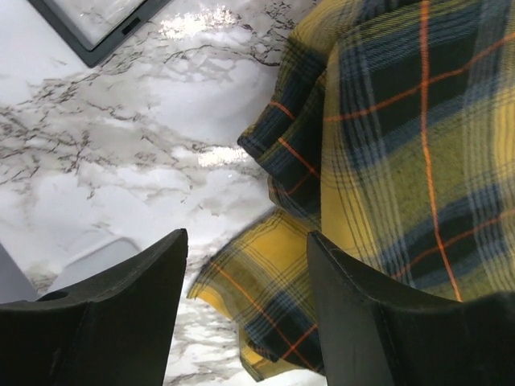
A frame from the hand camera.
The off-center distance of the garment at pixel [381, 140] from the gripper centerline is seven centimetres right.
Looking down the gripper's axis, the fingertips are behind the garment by four centimetres.
